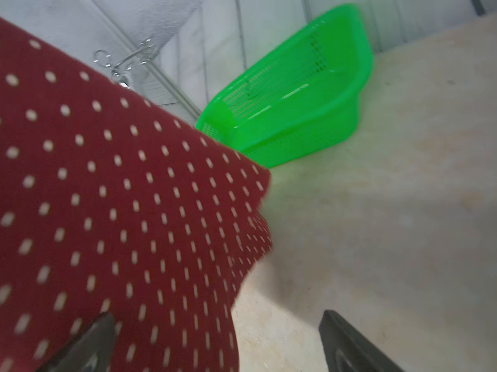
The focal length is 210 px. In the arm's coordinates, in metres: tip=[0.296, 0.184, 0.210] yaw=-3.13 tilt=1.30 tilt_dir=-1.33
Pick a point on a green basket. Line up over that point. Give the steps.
Green basket: pixel (297, 105)
Where the gripper would land: (348, 360)
Gap right in the image ≈ 0.059 m (as if seen from straight overhead; perspective puts the point's pixel left of the landing spot)
Gap up in the image ≈ 0.389 m
Image right, in the arm's axes = (cos(yaw), sin(yaw)) = (cos(-3.13), sin(-3.13)) = (-1.000, -0.012)
Image up, in the arm's axes = (-sin(yaw), cos(yaw)) = (0.012, -1.000)
Move = gap right · image right + gap up · image up = 0.059 · (-1.000, -0.012) + 0.389 · (0.012, -1.000) = (-0.054, -0.390) m
New position = tip + move = (0.296, 0.184) + (-0.054, -0.390) = (0.242, -0.206) m
Length of the move = √((-0.054)² + (-0.390)²) = 0.394 m
Already lined up (within 0.02 m)? 0.394 ≥ 0.02, so no
